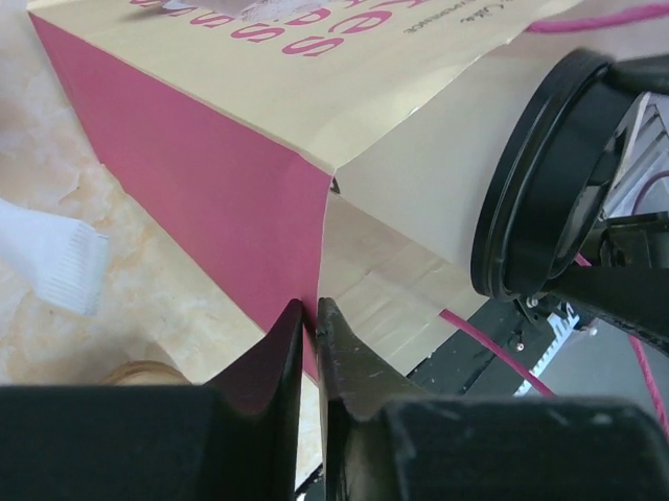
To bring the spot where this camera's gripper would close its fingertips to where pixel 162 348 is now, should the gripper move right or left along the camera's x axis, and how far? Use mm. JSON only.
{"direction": "left", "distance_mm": 125}

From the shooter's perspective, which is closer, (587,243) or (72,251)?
(72,251)

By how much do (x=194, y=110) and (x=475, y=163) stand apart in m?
0.09

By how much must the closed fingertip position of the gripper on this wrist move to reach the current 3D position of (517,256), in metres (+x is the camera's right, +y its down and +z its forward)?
(0.065, -0.018, -0.005)

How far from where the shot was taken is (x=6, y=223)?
0.08 m

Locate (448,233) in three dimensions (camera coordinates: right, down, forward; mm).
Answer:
(39, -6, 158)

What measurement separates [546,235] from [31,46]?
356 millimetres

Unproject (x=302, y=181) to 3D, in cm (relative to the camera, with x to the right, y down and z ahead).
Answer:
(-0.8, -1.6, 10.6)

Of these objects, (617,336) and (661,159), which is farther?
(661,159)

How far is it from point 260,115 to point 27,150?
0.895ft

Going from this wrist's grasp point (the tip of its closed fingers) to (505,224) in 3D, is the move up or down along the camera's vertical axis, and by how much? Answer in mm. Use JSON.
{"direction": "up", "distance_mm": 27}

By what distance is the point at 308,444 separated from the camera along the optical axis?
9.8 centimetres

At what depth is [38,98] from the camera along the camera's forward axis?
0.31 metres

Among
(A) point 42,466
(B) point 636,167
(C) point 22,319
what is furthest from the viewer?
(B) point 636,167

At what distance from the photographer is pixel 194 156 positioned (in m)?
0.16

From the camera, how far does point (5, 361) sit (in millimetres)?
292

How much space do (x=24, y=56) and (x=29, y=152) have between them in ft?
0.23

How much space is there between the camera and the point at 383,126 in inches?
4.09

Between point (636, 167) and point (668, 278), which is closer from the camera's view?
point (668, 278)

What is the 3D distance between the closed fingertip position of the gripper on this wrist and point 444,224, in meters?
0.06

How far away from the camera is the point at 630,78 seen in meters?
0.13

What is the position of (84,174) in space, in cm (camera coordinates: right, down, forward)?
(-18.4, -5.6, 32.1)

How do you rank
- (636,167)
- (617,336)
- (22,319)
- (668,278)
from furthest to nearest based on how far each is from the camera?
(636,167) > (617,336) > (22,319) > (668,278)

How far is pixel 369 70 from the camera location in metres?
0.13

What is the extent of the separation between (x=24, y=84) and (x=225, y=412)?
368 millimetres

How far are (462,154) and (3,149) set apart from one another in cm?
31.1

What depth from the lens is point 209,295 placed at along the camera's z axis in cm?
36.2
